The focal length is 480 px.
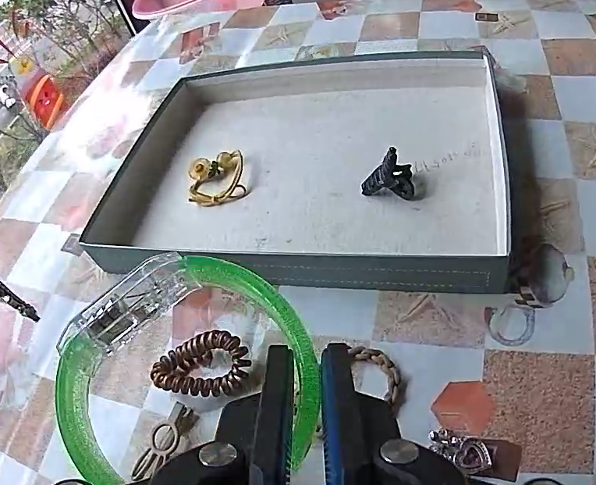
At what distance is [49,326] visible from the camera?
0.330 metres

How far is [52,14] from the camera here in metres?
1.007

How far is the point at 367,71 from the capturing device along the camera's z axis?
0.395 m

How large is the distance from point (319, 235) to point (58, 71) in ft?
3.486

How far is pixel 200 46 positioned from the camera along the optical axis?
1.805 ft

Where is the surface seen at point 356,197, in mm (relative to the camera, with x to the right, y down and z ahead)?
(40, -31, 329)

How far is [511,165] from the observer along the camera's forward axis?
1.037ft

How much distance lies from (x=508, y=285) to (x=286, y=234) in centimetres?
14.8

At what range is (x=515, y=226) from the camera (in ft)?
0.932

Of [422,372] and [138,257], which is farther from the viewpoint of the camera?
[138,257]

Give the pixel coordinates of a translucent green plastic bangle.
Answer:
[82,410]

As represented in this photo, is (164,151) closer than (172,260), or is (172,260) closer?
(172,260)

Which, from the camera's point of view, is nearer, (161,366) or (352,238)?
(161,366)

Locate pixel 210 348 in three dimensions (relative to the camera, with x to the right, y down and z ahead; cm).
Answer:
(-5.1, 6.2, 27.2)

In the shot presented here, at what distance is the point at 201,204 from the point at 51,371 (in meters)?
0.172

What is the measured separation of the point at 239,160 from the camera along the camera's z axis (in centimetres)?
36.8

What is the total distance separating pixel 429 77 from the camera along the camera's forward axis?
383mm

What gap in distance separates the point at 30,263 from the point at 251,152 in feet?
0.716
